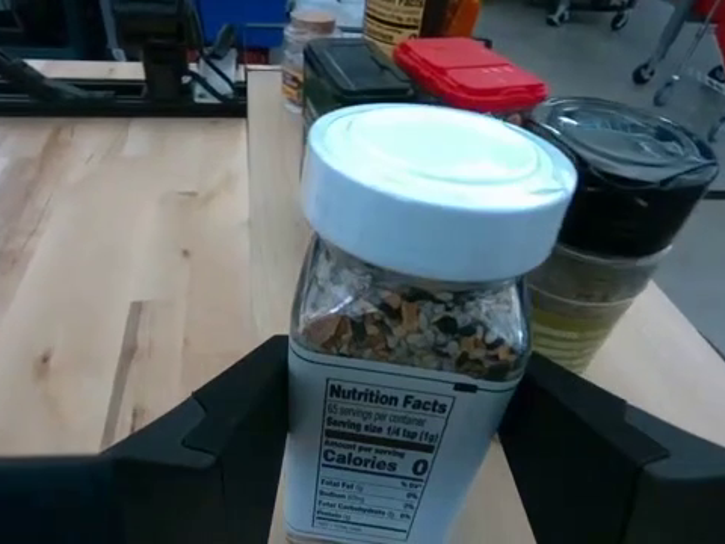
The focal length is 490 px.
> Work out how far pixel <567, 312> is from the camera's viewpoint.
129 millimetres
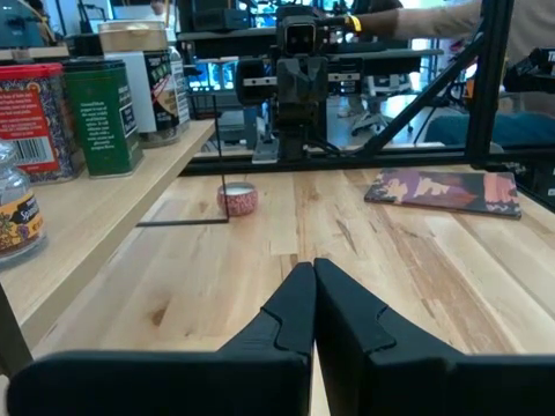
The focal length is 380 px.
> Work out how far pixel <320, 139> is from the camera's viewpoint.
800 millimetres
